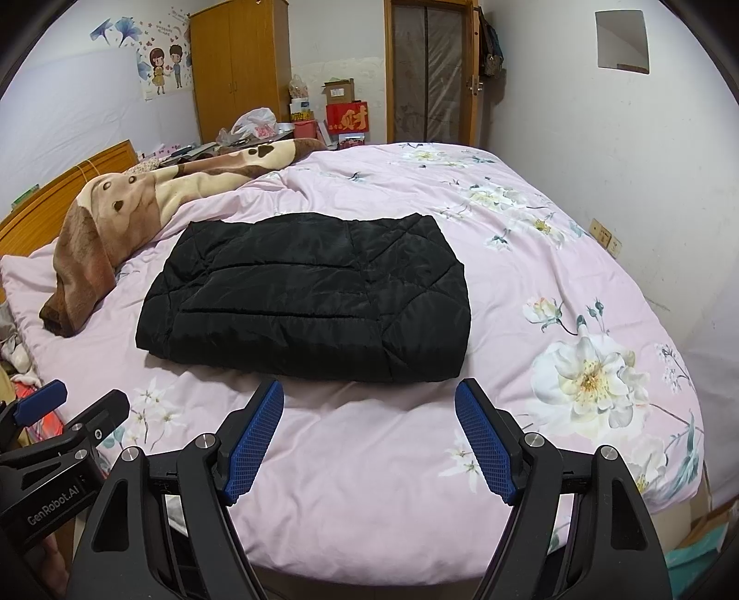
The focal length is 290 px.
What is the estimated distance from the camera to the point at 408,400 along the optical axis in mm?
329

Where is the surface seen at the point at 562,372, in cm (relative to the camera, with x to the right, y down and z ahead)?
(27.1, 8.7, 32.2)

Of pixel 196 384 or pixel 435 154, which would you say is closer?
pixel 196 384

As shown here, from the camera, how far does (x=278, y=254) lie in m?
0.374

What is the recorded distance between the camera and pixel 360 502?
238mm

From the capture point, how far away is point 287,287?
1.109ft

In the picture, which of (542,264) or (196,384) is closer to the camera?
(196,384)

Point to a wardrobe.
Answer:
(236,69)

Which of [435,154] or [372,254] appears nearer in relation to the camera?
[372,254]

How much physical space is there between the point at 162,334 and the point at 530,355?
54.0cm

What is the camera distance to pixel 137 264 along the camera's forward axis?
2.063 ft

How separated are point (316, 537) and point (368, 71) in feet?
10.244

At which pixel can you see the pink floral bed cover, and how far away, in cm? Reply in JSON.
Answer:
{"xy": [531, 277], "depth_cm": 47.1}

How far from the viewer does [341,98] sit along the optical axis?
2141 mm

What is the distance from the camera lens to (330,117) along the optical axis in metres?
2.248

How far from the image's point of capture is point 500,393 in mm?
322

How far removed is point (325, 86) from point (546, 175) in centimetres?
209.5

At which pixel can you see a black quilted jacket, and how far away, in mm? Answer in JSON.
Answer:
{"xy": [310, 300], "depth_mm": 327}

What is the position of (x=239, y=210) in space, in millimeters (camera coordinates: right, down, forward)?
(-391, -305, 767)

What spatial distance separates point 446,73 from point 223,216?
2968 mm
